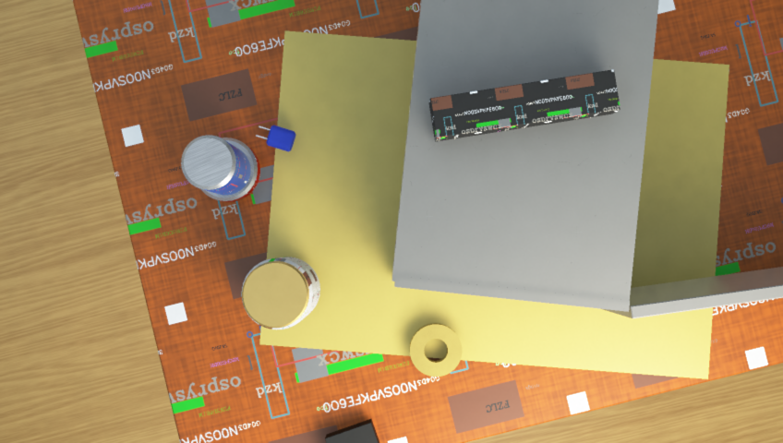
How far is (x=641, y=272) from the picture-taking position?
4.055 ft

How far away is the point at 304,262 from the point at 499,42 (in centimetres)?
40.2

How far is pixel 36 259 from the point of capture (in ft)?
7.162

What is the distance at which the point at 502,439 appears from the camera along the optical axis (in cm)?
217.1

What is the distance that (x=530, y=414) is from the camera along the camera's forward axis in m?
1.232

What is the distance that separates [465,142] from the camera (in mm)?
1000

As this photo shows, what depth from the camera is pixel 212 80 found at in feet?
4.083

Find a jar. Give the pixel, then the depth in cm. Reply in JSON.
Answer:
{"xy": [280, 292], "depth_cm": 109.5}

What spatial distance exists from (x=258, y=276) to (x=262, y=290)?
0.058ft

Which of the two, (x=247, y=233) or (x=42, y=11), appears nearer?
(x=247, y=233)

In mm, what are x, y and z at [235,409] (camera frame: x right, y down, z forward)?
(-211, 255, 1233)

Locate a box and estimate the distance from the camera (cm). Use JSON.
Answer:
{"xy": [524, 105], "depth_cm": 96.4}

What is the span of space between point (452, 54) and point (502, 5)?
0.254 feet

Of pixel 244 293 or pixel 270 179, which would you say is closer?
pixel 244 293

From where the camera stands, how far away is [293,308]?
109.4 cm

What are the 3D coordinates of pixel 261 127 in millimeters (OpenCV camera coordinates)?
(-175, -127, 1226)

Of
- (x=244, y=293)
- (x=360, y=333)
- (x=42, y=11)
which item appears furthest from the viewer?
(x=42, y=11)

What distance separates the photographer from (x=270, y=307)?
1.094m

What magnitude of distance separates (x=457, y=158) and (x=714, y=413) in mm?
1466
